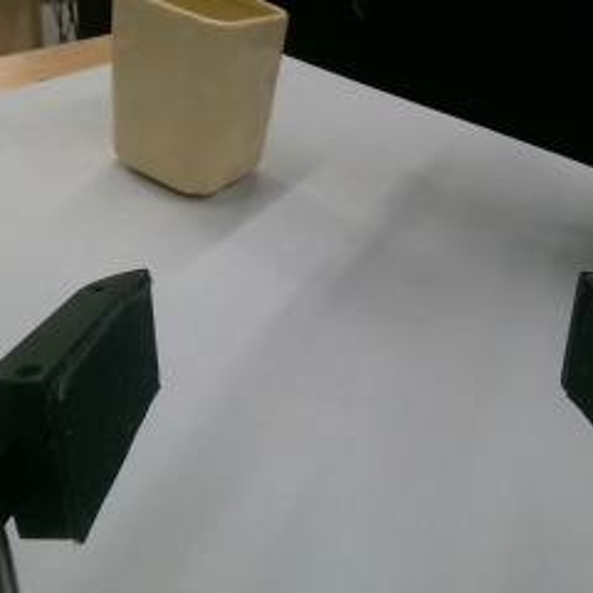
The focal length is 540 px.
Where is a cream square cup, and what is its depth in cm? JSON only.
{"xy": [198, 48], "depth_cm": 28.9}
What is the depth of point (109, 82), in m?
0.467
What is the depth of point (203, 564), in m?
0.181
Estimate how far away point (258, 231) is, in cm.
34.0
